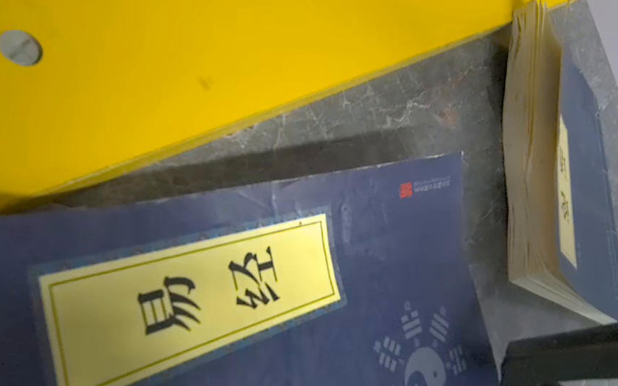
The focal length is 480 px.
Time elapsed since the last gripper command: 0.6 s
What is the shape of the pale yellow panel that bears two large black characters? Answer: The panel is rectangular.
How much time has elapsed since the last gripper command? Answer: The time elapsed since the last gripper command is 0.6 s.
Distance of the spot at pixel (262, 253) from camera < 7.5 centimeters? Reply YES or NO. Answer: NO
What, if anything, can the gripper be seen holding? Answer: Nothing visible
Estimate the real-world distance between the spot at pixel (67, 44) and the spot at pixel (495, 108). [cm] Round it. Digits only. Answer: 25
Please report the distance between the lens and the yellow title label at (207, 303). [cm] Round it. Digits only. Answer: 14
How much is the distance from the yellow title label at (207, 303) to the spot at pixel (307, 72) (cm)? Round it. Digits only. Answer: 10
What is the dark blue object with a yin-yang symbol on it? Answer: A book
